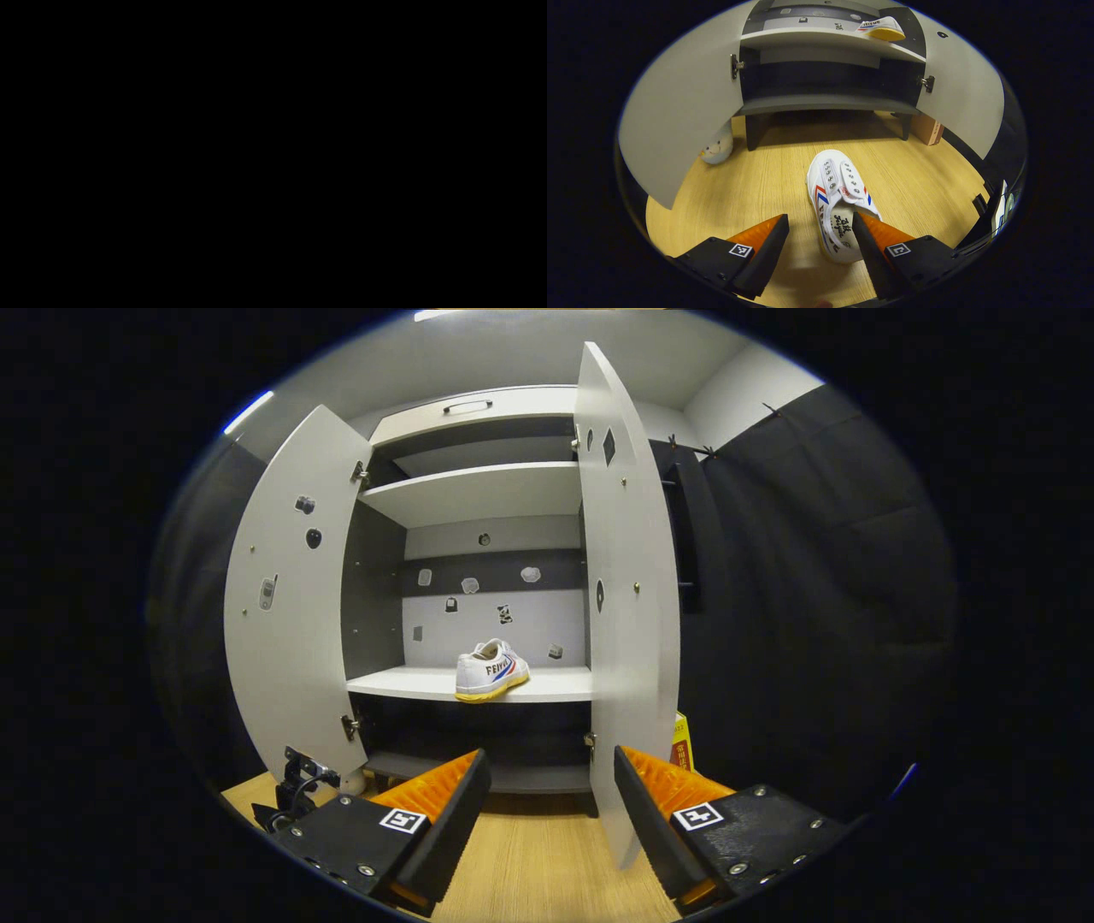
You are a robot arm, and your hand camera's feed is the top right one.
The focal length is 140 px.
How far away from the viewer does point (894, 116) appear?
55.9 centimetres

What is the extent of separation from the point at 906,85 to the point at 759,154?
50.9 centimetres

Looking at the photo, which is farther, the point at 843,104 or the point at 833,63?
the point at 833,63

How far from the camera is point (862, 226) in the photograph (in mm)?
112

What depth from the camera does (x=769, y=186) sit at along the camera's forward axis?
0.812 feet

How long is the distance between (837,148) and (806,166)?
0.339 ft

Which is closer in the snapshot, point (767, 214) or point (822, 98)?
point (767, 214)

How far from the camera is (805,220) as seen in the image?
0.656ft

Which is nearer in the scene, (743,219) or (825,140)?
(743,219)

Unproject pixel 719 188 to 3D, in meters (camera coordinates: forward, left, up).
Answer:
(0.227, 0.212, -0.080)

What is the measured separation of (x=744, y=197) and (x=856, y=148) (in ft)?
0.971

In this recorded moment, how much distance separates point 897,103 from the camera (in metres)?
0.326

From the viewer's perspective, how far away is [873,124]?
467 millimetres

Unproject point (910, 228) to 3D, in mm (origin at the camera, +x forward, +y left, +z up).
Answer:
(179, -168, -152)

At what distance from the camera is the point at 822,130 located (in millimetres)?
416

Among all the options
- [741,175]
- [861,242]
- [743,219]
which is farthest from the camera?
[741,175]

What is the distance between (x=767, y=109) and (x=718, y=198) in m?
0.235

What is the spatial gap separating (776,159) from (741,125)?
0.265 metres

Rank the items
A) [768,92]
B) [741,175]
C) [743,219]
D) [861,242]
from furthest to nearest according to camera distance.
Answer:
[768,92], [741,175], [743,219], [861,242]

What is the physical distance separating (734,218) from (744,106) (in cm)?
26.7

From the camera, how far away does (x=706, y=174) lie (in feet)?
0.818

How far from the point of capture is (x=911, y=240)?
6.5cm

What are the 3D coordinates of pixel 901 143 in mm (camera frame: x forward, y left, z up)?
(387, -264, 45)
